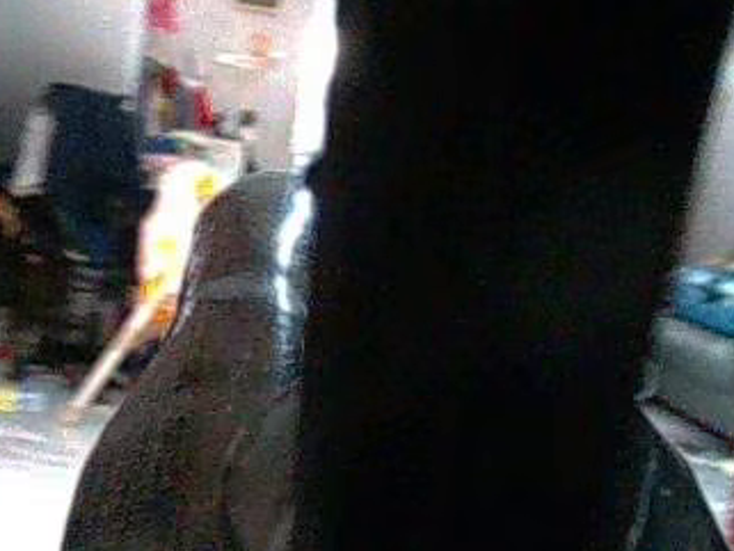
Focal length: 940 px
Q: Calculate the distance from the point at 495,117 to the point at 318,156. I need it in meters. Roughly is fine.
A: 0.01 meters
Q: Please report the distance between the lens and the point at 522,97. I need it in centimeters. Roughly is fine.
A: 5 centimeters
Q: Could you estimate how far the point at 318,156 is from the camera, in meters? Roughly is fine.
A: 0.05 meters
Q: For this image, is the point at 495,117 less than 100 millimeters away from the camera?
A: Yes
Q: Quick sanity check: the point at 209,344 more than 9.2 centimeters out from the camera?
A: No
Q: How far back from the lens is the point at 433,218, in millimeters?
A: 52 millimeters
